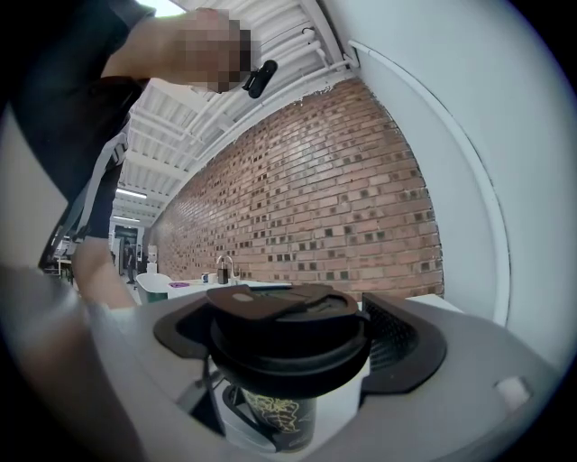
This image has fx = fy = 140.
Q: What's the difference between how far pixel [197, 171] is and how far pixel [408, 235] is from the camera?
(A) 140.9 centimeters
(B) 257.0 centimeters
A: A
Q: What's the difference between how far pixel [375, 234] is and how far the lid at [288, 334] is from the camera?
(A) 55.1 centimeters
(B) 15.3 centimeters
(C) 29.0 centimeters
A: A
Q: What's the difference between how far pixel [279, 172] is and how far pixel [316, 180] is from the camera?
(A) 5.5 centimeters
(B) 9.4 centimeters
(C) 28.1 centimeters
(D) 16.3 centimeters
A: D
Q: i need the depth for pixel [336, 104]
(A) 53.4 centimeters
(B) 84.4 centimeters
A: B
